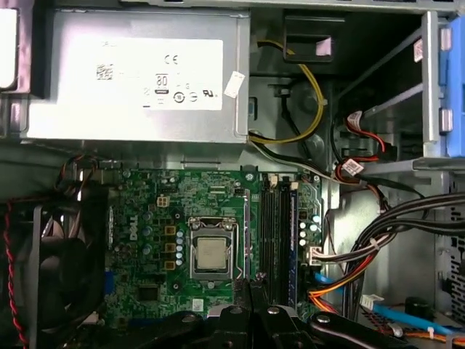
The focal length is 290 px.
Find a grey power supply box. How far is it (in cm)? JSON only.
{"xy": [152, 81], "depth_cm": 17.0}
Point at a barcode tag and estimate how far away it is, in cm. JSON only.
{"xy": [231, 91], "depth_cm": 17.1}
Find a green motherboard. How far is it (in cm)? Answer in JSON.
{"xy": [186, 234], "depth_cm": 30.9}
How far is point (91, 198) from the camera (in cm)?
24.0
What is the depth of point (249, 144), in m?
0.324
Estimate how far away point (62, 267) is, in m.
0.195
